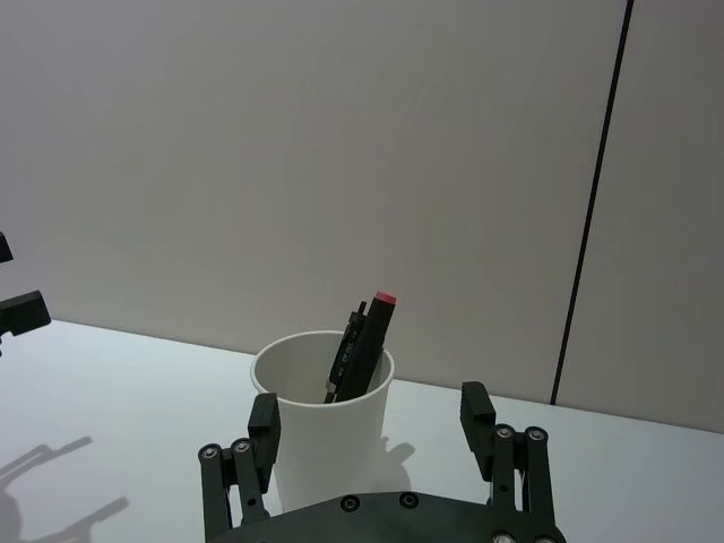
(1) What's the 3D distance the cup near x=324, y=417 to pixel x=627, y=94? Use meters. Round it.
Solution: About 0.30 meters apart.
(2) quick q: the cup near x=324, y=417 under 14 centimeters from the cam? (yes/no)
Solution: No
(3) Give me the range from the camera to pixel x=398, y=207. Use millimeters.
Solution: The depth is 388 millimeters.
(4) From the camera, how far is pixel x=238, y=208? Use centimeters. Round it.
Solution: Somewhere near 43 centimeters.
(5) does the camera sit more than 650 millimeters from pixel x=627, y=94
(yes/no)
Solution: No
